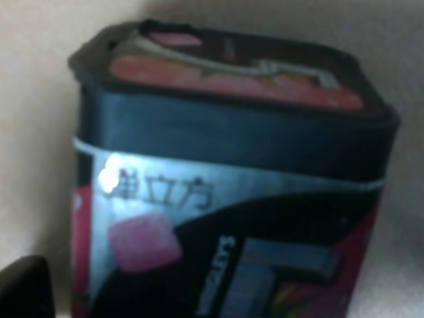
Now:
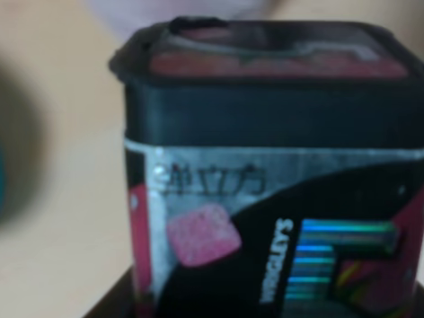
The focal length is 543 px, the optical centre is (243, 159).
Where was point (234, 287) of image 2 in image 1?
moved
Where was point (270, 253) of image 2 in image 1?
moved
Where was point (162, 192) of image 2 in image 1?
moved
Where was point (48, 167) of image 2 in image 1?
out of view
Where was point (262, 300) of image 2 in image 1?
moved
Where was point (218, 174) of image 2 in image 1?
moved
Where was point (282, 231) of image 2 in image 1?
moved
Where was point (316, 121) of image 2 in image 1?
moved
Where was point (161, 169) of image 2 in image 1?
moved
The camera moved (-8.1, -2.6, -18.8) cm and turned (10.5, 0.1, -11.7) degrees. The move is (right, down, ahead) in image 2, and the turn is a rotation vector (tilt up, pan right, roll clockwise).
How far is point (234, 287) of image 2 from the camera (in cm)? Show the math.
Match in image 1: it moved, so can't triangulate
Estimated depth ≈ 7.5 cm
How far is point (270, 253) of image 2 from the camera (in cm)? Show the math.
Match in image 1: it moved, so can't triangulate
Estimated depth ≈ 7.3 cm
